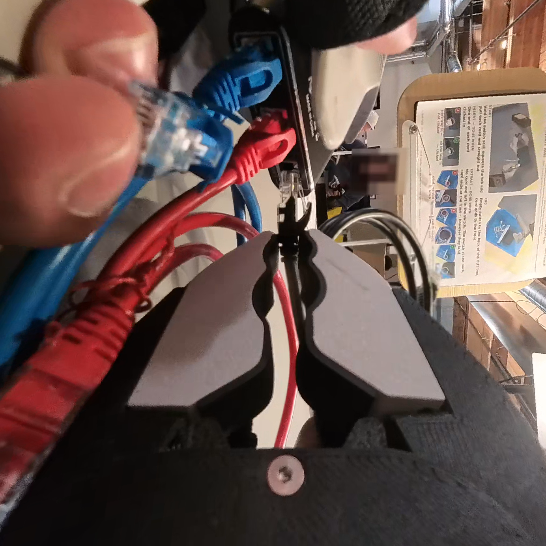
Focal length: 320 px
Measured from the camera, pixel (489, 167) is 45.2 centimeters away.
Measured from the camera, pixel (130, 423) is 6.5 centimeters away.
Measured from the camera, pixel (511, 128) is 43.7 centimeters away.
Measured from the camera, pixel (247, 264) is 10.6 centimeters away.
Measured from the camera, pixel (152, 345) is 8.0 centimeters away.
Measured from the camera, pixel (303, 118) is 11.3 centimeters away.
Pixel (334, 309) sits 8.7 centimeters from the camera.
